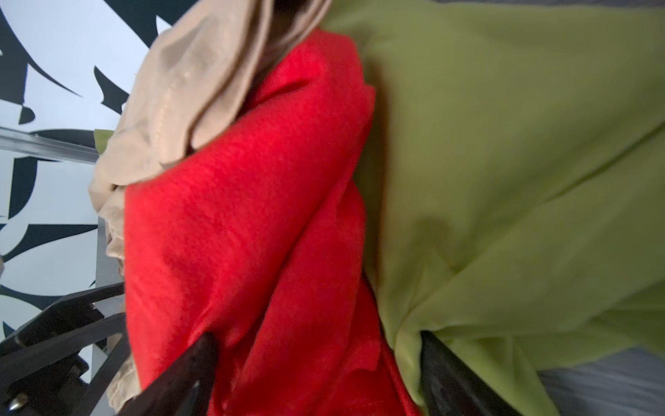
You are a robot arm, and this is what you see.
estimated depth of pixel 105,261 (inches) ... 18.0
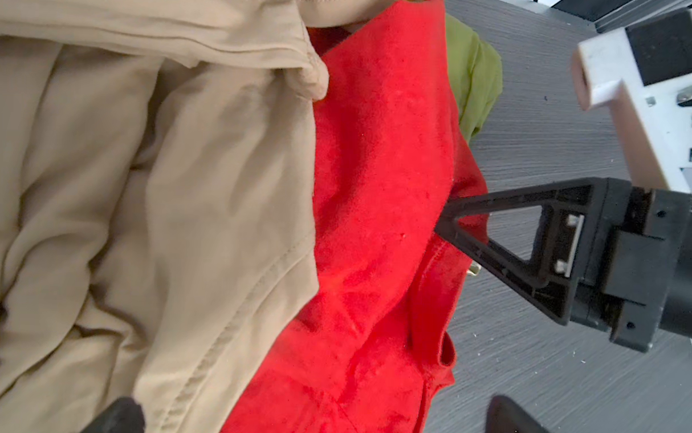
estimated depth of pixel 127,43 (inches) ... 5.3
